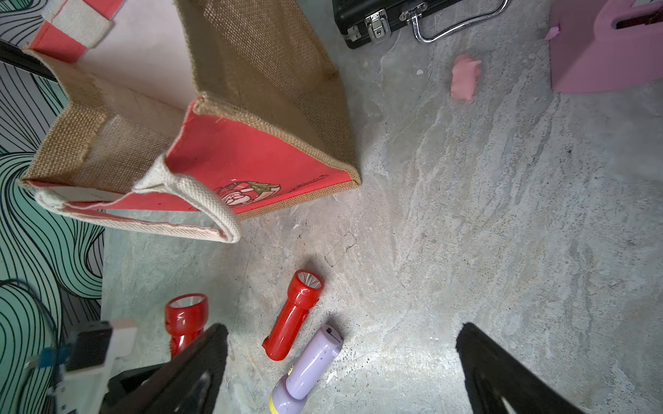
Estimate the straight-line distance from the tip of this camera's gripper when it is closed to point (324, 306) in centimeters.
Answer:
25.3

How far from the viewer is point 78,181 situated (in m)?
0.229

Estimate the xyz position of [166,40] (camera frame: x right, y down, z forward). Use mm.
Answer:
(-196, -176, 266)

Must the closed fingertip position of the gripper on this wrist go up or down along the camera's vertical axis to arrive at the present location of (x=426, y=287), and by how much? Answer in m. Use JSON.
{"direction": "down", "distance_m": 0.045}

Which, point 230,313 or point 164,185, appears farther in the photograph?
point 230,313

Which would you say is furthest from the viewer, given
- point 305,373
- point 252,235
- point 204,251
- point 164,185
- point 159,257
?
point 159,257

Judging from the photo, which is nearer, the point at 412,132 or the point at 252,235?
the point at 412,132

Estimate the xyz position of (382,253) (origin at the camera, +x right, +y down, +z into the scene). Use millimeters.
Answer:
(61, 60, 310)

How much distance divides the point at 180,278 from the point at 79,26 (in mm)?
375

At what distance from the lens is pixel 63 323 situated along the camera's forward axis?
1.759 feet

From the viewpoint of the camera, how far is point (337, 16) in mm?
307

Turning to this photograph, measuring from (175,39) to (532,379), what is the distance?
15.29 inches

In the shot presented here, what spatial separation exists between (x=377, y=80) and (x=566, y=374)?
38.1 cm

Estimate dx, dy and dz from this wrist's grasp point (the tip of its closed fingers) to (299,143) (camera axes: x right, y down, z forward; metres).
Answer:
(-0.031, -0.098, 0.096)

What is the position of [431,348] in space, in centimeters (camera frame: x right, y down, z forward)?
(11.2, 16.0, 27.7)

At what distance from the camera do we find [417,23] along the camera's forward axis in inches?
11.99

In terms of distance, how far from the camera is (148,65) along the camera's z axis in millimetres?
281

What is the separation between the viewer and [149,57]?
27.5 cm

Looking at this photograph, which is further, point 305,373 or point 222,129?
point 305,373

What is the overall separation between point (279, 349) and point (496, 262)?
0.293 metres

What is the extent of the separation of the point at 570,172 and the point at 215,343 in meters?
0.342

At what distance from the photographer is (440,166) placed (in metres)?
0.294

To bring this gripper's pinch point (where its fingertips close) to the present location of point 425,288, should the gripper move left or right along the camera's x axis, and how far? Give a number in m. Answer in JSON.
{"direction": "right", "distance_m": 0.109}

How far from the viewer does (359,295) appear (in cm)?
31.6

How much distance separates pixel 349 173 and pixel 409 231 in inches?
4.13

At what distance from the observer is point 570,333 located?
232 millimetres

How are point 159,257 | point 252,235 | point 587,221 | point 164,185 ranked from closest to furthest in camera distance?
point 164,185 < point 587,221 < point 252,235 < point 159,257
